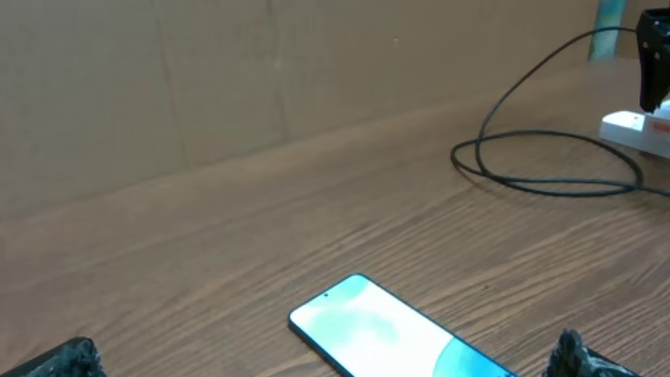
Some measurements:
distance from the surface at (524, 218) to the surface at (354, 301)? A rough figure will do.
about 205 mm
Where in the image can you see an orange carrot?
I can't tell, because I don't see any orange carrot.
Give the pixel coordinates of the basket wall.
This photo doesn't show any basket wall.
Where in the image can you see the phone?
(409, 363)
